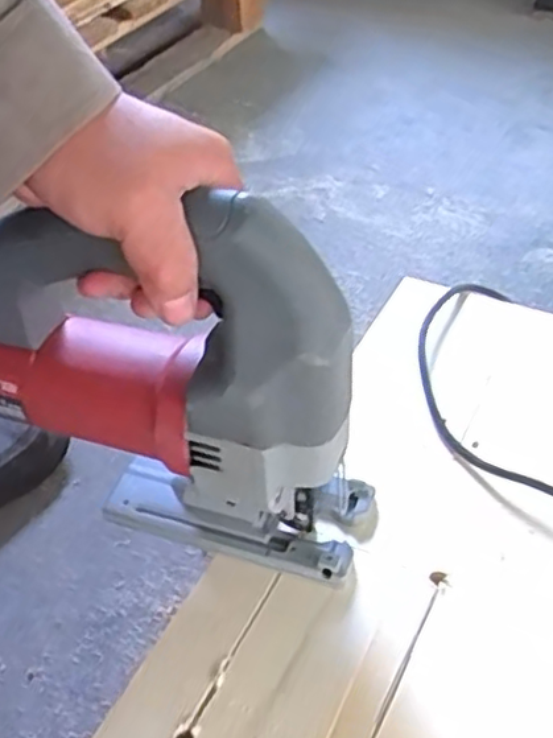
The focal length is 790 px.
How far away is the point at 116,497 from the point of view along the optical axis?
18.77 inches

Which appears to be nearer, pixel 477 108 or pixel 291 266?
pixel 291 266

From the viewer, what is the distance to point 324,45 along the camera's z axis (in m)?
1.286

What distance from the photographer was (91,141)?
32.1 centimetres

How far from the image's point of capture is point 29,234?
38.5cm

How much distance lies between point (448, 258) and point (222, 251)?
58.5cm

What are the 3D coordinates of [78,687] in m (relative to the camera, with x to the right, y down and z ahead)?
(-0.137, 0.220, 0.532)

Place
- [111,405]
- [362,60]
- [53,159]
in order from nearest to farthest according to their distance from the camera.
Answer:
[53,159]
[111,405]
[362,60]

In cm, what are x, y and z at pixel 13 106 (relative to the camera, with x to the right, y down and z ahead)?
(-10.4, -10.4, 31.4)

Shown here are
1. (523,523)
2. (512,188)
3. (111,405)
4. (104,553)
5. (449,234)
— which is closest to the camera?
(111,405)

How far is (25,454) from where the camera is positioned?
0.626m

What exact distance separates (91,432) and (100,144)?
0.574 feet

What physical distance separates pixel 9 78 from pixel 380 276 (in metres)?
0.595

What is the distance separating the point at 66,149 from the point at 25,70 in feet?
0.106

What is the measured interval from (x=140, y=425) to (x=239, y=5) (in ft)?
3.511

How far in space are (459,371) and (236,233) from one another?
29.2 centimetres

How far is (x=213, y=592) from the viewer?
17.19 inches

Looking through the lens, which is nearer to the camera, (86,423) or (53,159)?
(53,159)

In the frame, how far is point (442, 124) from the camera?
114.4 centimetres

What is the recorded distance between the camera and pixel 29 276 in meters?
0.404

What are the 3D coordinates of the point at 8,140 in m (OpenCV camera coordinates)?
(-0.109, -0.093, 0.323)

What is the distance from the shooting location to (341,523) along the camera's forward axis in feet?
1.542

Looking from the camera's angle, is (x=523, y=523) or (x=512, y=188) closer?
(x=523, y=523)
